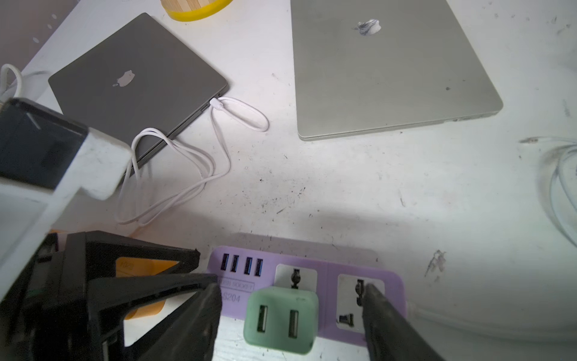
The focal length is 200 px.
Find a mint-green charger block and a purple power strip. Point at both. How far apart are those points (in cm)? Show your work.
Mint-green charger block: at (281, 319), depth ~ 11.8 cm
Purple power strip: at (312, 264), depth ~ 16.3 cm
Offset across the image ~ 2.6 cm
Depth offset = 16.3 - 11.8 = 4.5 cm
Distance = sqrt(offset across the image**2 + depth offset**2) = sqrt(2.6**2 + 4.5**2) = 5.2 cm
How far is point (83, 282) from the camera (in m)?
0.102
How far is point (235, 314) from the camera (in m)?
0.156
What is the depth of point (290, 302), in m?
0.120
